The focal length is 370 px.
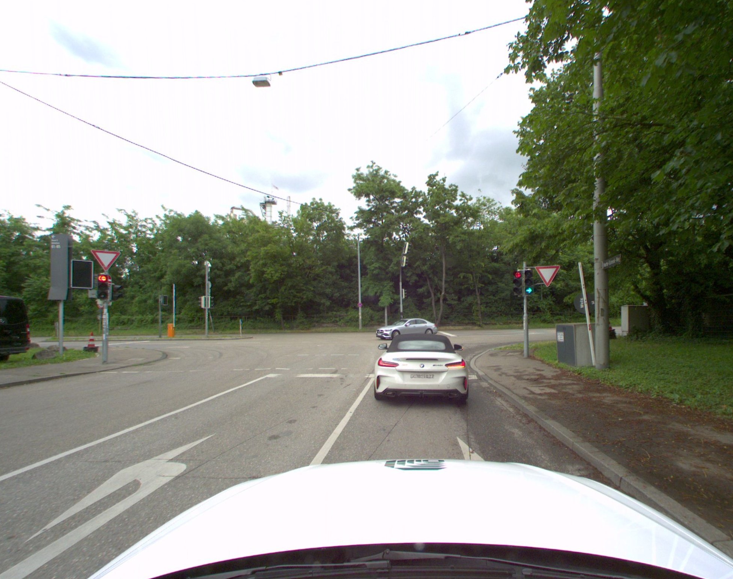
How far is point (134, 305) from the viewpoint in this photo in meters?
44.5

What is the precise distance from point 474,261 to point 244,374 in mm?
29905

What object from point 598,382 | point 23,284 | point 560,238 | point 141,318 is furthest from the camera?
point 23,284

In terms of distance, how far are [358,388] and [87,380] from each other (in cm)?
792

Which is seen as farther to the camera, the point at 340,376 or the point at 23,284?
the point at 23,284

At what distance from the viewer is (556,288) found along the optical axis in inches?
1486

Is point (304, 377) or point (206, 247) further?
point (206, 247)

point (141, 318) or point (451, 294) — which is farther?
point (141, 318)

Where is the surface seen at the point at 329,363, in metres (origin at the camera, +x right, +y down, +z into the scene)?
(-1.24, 2.60, 12.95)

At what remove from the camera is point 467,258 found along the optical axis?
1610 inches

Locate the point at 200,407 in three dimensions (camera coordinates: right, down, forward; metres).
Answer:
(-2.98, 2.14, 6.89)

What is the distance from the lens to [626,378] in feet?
23.8

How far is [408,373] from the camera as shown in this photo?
6.39 meters

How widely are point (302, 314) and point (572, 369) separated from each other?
32.3m

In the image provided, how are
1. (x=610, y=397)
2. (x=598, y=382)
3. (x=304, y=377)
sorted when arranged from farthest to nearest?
(x=304, y=377), (x=598, y=382), (x=610, y=397)

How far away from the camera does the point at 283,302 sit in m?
38.6

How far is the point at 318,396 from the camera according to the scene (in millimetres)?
7506

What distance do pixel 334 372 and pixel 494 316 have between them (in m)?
31.2

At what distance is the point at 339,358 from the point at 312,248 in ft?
93.0

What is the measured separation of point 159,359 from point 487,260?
118 ft

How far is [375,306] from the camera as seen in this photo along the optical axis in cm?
4150

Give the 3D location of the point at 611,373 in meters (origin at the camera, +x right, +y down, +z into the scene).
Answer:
(5.78, 1.95, 7.86)

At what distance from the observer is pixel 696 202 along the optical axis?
4.55 m
